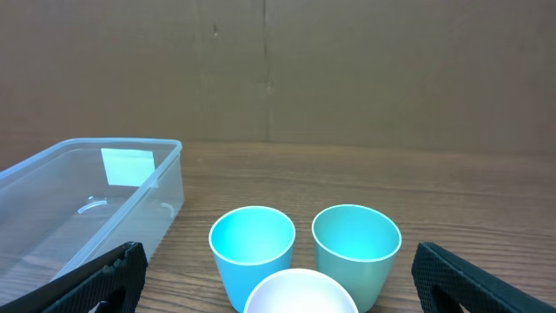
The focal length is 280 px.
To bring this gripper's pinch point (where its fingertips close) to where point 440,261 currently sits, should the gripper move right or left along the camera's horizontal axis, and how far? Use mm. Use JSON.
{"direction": "right", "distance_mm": 47}

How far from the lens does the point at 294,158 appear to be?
1.870 ft

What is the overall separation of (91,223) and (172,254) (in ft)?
0.48

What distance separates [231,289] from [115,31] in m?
0.58

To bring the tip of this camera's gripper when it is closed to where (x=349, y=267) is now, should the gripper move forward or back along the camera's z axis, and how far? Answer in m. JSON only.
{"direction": "forward", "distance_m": 0.134}

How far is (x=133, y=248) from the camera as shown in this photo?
89 mm

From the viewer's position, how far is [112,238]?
0.806 feet

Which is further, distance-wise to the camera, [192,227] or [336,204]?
[336,204]

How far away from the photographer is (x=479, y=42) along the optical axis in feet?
1.64

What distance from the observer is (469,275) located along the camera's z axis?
6.9 cm

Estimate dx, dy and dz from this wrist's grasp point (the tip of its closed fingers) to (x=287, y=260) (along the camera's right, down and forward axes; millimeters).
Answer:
(10, 57, 150)

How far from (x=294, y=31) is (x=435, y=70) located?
0.912 feet

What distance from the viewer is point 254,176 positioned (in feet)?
1.68

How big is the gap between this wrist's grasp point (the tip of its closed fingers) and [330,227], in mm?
207

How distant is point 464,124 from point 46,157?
2.355 ft

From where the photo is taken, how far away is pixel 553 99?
52.2 centimetres

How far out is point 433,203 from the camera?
42.8cm

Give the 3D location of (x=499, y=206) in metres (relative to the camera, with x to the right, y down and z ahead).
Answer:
(0.335, 0.076, 0.416)

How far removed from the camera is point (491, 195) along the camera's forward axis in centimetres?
44.4

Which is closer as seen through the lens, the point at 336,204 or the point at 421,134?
the point at 336,204

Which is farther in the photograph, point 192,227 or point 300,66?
point 300,66

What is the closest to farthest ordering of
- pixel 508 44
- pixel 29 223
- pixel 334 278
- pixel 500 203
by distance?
pixel 334 278 → pixel 29 223 → pixel 500 203 → pixel 508 44

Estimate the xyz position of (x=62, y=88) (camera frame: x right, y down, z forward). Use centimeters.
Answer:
(-49.9, -15.7, 65.5)

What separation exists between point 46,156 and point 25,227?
3.61 inches

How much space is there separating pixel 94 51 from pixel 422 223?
0.71m

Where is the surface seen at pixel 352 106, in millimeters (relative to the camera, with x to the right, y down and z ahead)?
(158, -100, 580)

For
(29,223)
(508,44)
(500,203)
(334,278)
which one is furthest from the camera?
(508,44)
